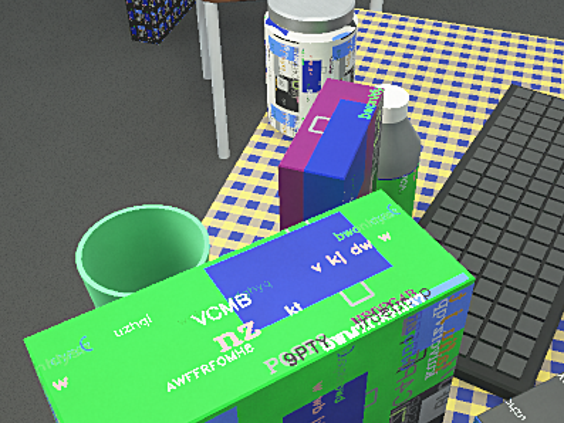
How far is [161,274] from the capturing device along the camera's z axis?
515mm

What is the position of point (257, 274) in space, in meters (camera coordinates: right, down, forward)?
(-0.009, 0.024, 0.296)

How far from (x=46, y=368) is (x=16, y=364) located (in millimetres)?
1331

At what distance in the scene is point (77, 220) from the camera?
1803 mm

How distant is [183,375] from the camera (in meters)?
0.262

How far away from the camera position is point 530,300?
0.540m

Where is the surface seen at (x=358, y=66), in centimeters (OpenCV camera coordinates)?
(8.2, -15.6, 81.1)

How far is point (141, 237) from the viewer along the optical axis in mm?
495

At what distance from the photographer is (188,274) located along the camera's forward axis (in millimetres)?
297

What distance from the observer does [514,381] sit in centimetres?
49.3

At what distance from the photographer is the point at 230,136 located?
2.035 metres

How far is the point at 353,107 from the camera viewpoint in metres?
0.455

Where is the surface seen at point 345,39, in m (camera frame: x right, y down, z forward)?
(0.055, -0.147, 0.648)
